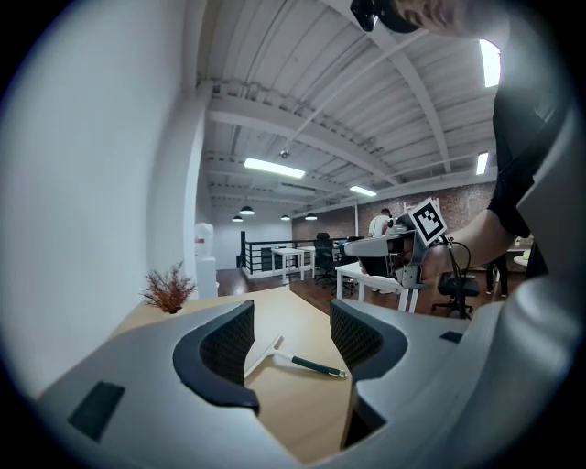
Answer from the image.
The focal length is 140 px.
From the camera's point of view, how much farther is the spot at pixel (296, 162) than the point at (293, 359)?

Close to 2.97 meters.

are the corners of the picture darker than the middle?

yes, they're black

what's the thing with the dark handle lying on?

the light wooden table

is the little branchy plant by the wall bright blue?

no, it's reddish brown

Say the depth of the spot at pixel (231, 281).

Depth: 3.32 meters.

